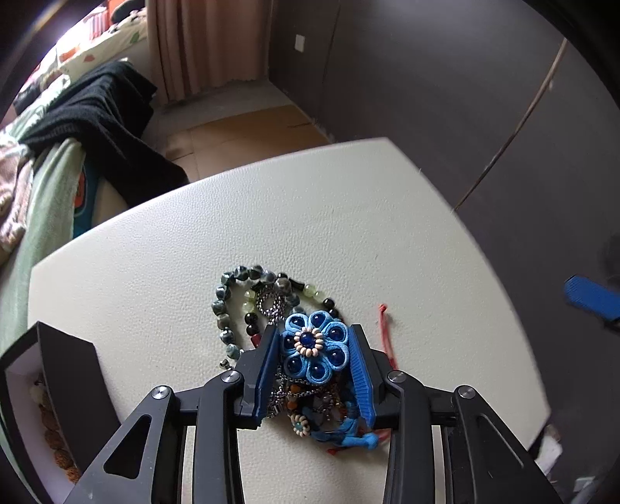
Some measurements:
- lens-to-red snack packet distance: Red snack packet not found
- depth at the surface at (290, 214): 17 cm
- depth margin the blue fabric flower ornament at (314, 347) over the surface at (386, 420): 5 cm
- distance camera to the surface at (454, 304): 16 cm
